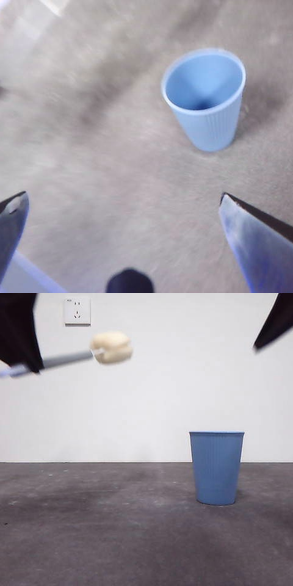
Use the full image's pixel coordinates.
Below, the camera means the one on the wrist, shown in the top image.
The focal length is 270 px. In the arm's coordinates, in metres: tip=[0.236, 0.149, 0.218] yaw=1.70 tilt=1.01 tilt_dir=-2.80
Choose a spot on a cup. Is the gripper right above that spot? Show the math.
Cup: pixel (205, 100)
Where the gripper would land: (183, 275)
Offset right in the image ≈ 0.056 m
Offset up in the image ≈ 0.191 m
Image right, in the arm's axes = (cos(yaw), sin(yaw)) = (cos(1.70), sin(1.70)) = (-0.129, 0.992)
Image up, in the arm's axes = (-sin(yaw), cos(yaw)) = (-0.992, -0.129)
Move = offset right × image right + offset up × image up = 0.056 × (-0.129, 0.992) + 0.191 × (-0.992, -0.129) = (-0.197, 0.031) m
New position = tip + move = (0.236, 0.149) + (-0.197, 0.031) = (0.039, 0.180) m
Distance to move = √((-0.197)² + 0.031²) = 0.199 m
Lined up (within 0.02 m)? 0.199 ≥ 0.02, so no
